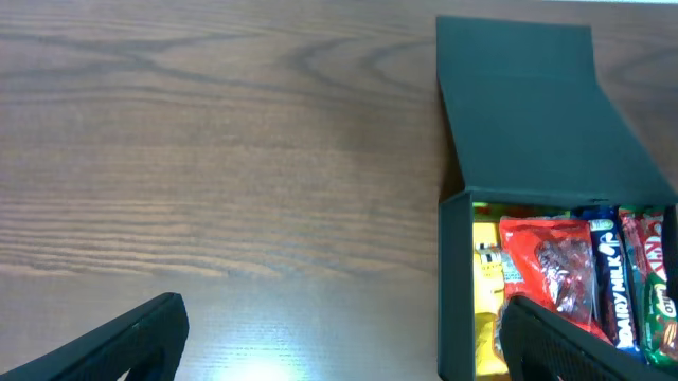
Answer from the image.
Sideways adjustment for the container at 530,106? 0.212 meters to the right.
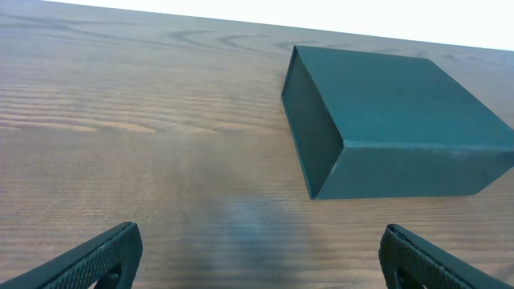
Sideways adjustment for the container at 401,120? 0.133 meters to the right.
